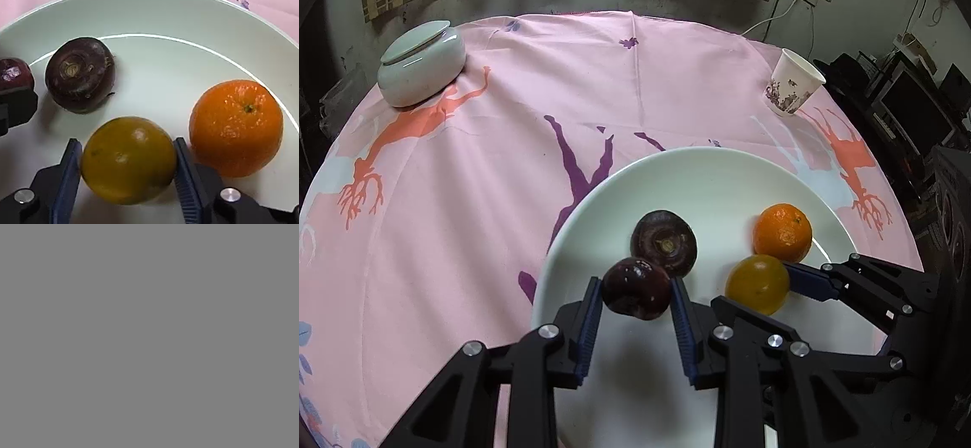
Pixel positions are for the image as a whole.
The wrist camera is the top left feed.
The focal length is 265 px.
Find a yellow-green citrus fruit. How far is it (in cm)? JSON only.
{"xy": [127, 159], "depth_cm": 9.6}
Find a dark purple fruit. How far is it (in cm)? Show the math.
Location: (80, 80)
Edge pixels: (54, 101), (108, 48)
Size in the image = sqrt((108 - 54)^2 + (101 - 48)^2) = 76 px
True size: about 4.3 cm
Depth = focal length * true size / size in the image = 265 * 4.3 / 76 = 15.0 cm
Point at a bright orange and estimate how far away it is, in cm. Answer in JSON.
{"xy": [234, 127], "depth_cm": 10.2}
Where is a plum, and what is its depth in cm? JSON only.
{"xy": [9, 73], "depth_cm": 12.0}
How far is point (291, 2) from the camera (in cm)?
18.6
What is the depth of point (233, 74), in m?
0.145
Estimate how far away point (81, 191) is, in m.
0.131
